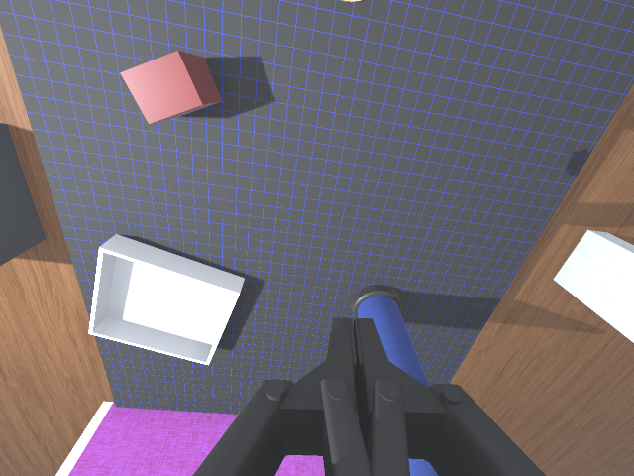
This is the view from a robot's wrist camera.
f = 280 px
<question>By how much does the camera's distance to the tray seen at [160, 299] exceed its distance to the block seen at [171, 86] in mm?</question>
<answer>223</answer>
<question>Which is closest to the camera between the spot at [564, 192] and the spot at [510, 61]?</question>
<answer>spot at [510, 61]</answer>
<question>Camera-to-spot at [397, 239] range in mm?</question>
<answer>460</answer>
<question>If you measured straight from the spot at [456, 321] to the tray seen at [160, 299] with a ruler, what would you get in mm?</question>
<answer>564</answer>
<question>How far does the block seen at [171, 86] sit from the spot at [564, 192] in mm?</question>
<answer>553</answer>
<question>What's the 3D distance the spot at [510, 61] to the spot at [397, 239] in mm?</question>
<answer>270</answer>
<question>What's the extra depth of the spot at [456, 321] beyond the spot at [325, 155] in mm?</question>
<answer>163</answer>
